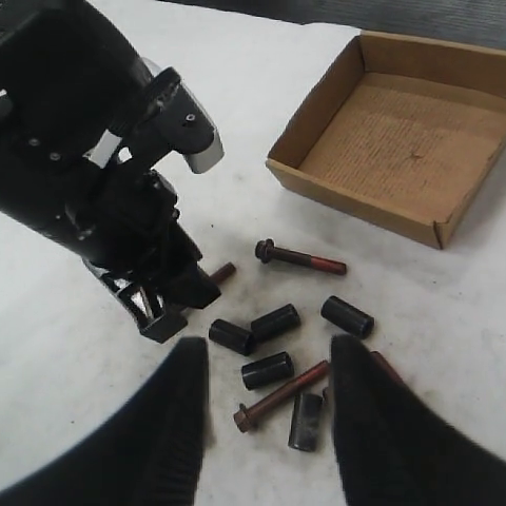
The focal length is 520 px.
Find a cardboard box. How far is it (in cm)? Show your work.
Location: (353, 194)
Opposite edges: (349, 213), (451, 44)
Apparent span = sqrt((451 - 349)**2 + (213 - 44)**2) = 197 px
Physical span ~ 15.7 cm
Depth = focal length * physical span / apparent span = 520 * 15.7 / 197 = 41.4 cm
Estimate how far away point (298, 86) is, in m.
0.509
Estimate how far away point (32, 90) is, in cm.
24.6
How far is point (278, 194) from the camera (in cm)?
45.3
